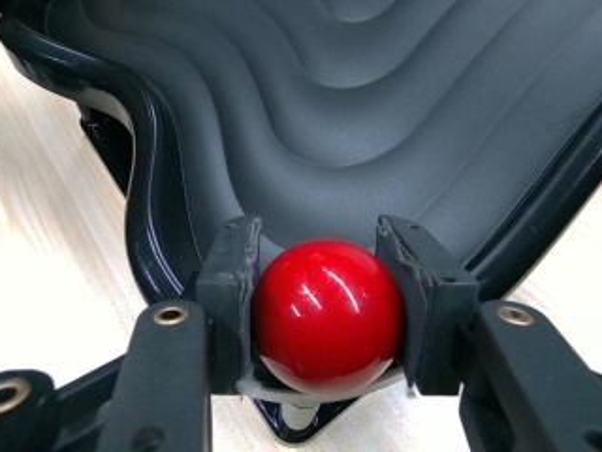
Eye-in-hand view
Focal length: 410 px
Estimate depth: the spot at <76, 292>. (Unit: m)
0.230 metres
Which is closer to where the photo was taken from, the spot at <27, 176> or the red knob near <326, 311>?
The red knob near <326, 311>
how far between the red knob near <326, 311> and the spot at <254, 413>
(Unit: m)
0.143 metres
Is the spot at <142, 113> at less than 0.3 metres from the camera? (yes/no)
Yes
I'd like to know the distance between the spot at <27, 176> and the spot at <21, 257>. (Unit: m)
0.067 metres
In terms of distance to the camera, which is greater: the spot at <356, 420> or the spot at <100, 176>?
The spot at <100, 176>
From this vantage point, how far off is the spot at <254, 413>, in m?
0.201 metres
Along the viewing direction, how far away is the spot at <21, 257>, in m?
0.240 metres
